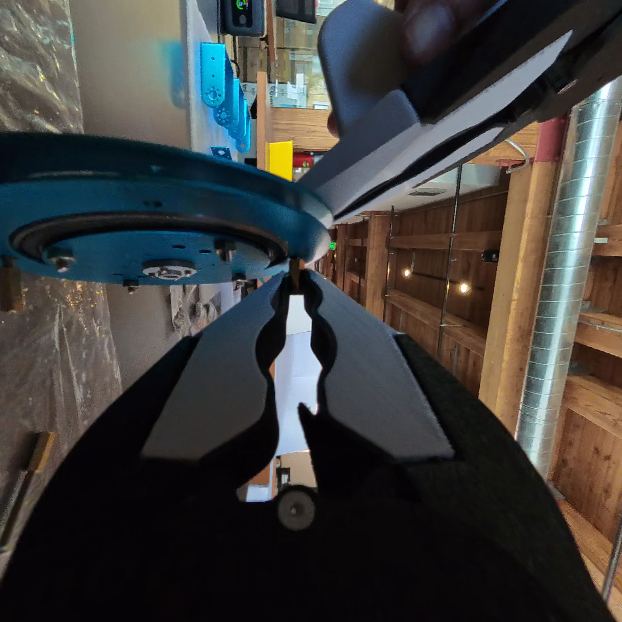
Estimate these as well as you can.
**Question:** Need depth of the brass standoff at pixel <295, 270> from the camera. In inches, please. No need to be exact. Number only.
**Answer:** 5

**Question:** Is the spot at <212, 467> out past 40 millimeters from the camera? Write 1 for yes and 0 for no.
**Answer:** 1

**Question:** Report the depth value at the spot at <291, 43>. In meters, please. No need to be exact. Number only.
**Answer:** 3.58

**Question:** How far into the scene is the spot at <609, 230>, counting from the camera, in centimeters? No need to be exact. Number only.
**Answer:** 238

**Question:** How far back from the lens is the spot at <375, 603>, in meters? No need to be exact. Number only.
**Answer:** 0.04

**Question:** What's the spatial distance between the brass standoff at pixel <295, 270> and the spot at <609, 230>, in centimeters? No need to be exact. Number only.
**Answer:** 316

